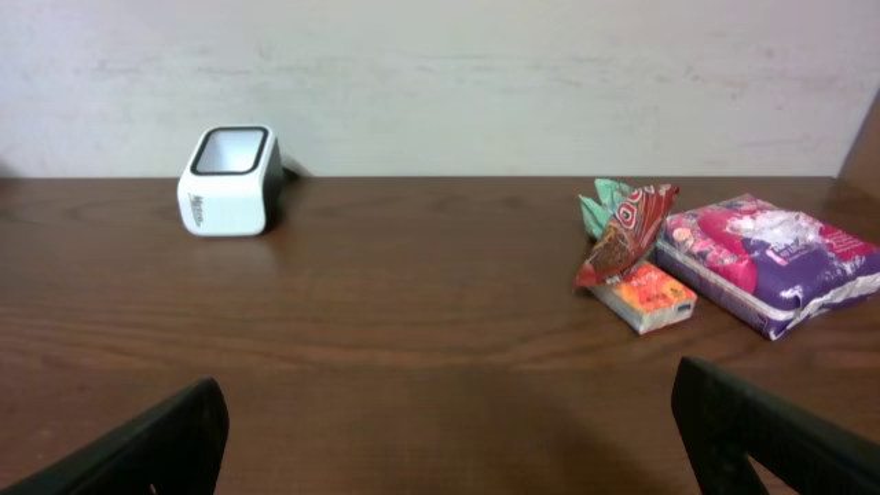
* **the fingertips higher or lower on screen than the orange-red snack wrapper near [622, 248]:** lower
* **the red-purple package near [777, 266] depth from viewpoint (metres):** 0.334
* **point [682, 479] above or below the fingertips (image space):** below
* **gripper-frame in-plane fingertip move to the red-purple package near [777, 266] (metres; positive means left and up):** [-0.257, -0.081]
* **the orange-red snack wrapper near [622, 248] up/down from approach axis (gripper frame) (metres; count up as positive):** -0.082
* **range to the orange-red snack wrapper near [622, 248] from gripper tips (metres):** 0.313
